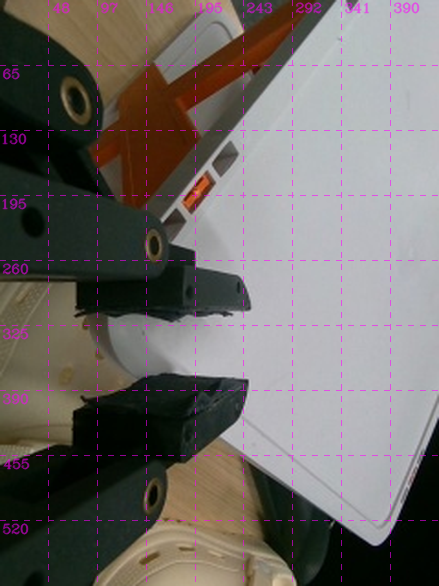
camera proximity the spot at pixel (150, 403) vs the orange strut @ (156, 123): spot at pixel (150, 403)
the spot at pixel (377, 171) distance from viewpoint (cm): 17.2
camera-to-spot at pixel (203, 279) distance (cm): 8.2
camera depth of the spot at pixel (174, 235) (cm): 9.8
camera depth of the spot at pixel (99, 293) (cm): 7.7
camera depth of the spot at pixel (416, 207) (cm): 20.0
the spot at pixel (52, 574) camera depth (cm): 4.9
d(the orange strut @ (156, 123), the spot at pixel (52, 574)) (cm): 15.5
